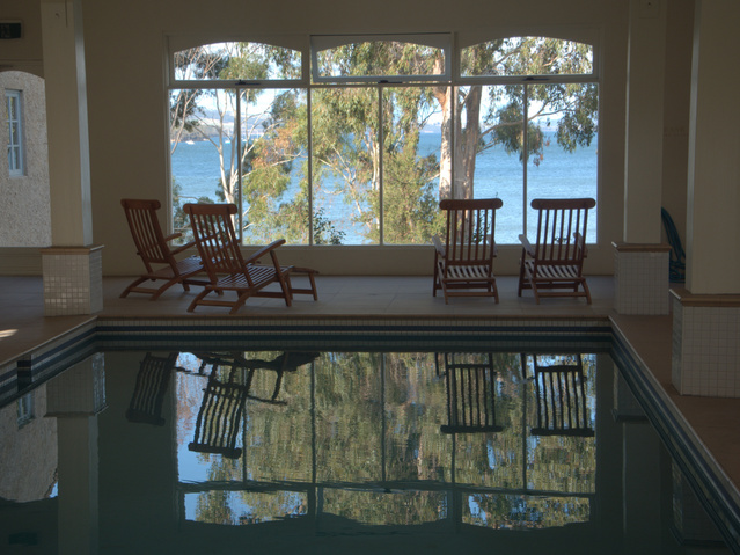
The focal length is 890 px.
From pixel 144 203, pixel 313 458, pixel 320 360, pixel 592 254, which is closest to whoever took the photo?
pixel 313 458

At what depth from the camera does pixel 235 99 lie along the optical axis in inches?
423

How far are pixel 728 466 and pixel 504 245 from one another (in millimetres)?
6713

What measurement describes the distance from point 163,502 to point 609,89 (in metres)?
7.69

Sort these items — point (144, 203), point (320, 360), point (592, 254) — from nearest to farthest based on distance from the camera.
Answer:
1. point (320, 360)
2. point (144, 203)
3. point (592, 254)

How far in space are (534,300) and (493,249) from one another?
2.20ft

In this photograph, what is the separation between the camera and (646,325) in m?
7.44

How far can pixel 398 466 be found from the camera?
475 centimetres

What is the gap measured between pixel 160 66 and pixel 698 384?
7568 mm

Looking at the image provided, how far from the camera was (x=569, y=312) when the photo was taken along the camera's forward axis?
314 inches

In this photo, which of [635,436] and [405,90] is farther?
[405,90]

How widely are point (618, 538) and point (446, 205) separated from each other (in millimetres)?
4901

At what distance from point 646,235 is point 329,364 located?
305 centimetres

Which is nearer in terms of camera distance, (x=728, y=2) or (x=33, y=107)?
(x=728, y=2)

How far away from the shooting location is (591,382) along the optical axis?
21.2 ft

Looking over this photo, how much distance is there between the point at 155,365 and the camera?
7.09 meters

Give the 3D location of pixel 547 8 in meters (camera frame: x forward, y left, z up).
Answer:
(10.14, -2.01, 3.04)

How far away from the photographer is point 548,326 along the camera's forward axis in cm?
780

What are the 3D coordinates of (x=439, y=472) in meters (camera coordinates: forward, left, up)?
(4.67, -0.36, -1.02)

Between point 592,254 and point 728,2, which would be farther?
point 592,254

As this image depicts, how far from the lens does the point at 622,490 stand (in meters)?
4.41

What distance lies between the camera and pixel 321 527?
3.99 metres

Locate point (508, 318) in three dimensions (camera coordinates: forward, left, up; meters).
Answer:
(7.84, -1.22, -0.36)
